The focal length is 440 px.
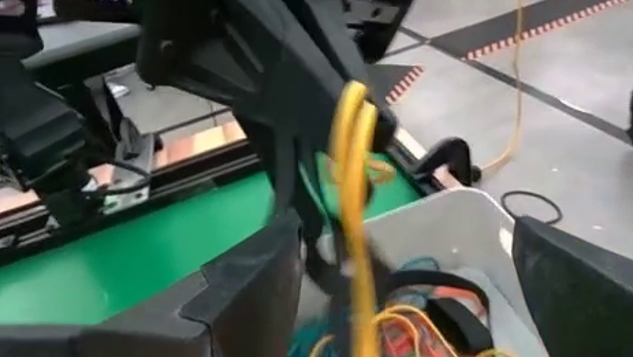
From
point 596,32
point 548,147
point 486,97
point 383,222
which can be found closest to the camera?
point 383,222

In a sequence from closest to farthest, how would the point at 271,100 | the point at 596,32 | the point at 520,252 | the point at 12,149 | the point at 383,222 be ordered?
the point at 520,252
the point at 271,100
the point at 383,222
the point at 12,149
the point at 596,32

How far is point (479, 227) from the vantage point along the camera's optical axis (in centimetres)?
33.3

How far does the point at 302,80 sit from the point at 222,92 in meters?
0.038

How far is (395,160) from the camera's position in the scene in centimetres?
50.6

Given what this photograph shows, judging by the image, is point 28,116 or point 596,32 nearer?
point 28,116

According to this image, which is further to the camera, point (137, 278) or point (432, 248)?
point (137, 278)

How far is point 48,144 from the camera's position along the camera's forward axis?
484mm

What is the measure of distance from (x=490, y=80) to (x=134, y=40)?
2153 millimetres

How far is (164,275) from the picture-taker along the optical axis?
0.462 meters

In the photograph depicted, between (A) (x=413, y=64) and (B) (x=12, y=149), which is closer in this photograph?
(B) (x=12, y=149)

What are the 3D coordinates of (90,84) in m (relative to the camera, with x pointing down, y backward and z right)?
(-0.167, -0.812, -0.391)

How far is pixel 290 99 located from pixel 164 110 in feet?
10.371

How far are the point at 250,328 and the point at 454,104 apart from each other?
7.874ft

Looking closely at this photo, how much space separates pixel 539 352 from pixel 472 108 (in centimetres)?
210.9

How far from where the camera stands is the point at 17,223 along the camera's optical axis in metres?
0.587

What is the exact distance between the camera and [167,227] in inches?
20.72

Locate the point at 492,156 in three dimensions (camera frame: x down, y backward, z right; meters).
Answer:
(-0.096, -1.867, 0.782)

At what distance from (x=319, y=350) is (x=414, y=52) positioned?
2.962 m

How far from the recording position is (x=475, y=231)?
1.103 feet

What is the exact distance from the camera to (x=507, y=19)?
10.156ft

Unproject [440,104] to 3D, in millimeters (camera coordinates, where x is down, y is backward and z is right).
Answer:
(-406, -2346, 688)

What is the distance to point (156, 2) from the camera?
5.38 inches
